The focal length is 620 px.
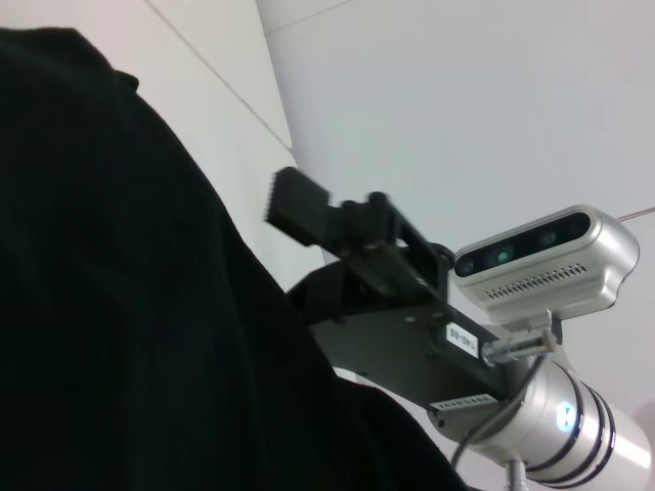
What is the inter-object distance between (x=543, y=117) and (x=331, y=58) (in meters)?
0.247

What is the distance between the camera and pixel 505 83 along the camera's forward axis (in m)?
0.671

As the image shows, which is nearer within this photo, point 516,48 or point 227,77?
point 227,77

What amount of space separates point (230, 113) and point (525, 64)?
330 mm

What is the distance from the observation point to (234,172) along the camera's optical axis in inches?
19.69

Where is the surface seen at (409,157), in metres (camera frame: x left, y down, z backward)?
(-0.099, -0.102, -0.693)

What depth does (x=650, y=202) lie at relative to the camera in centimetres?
62.2

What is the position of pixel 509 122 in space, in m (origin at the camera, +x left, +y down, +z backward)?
(-0.200, -0.135, -0.666)

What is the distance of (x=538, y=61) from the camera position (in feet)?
2.177

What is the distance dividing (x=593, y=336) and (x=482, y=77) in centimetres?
29.4

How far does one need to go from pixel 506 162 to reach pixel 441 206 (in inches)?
3.17

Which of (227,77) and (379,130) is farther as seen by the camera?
(379,130)

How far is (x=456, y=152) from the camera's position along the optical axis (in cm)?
67.9

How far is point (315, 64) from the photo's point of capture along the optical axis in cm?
73.2

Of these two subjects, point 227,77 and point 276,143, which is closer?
point 227,77

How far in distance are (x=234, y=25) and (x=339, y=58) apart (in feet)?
0.465

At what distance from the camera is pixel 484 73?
0.678m

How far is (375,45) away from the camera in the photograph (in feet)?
2.345

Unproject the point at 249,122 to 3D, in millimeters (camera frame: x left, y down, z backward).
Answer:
(67, -119, -585)

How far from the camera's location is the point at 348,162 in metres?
0.712

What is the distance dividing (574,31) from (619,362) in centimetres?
34.2
